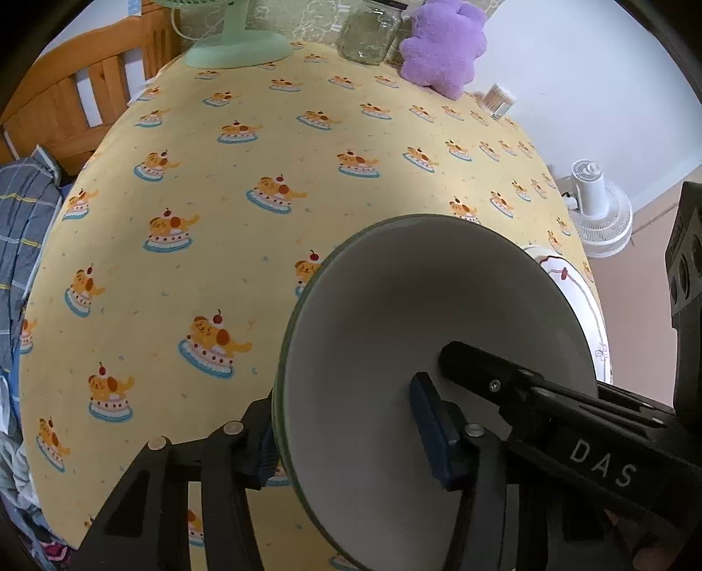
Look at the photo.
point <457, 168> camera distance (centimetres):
26.7
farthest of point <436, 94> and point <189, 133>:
point <436, 94>
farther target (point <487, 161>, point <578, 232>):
point <578, 232>
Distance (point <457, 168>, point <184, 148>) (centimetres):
28.6
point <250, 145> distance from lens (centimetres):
19.1
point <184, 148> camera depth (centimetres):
17.0
